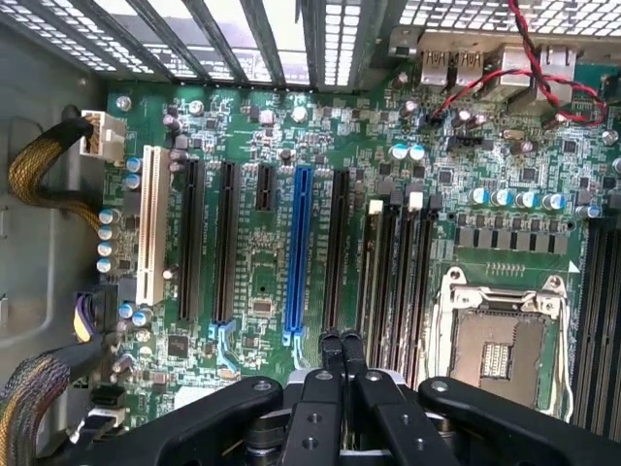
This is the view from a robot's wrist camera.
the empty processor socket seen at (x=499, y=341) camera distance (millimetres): 213
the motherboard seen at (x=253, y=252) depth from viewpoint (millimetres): 217
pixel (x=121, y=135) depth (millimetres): 210
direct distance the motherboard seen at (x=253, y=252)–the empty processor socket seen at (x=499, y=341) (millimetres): 147
